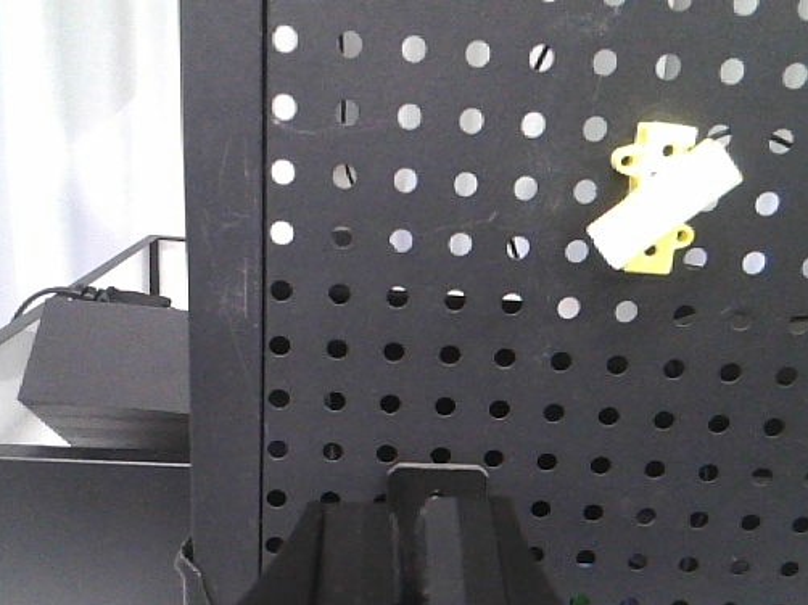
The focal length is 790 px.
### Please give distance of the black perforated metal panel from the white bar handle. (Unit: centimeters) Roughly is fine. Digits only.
11

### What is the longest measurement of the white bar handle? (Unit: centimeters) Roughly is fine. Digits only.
4

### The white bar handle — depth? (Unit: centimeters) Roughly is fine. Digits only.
19

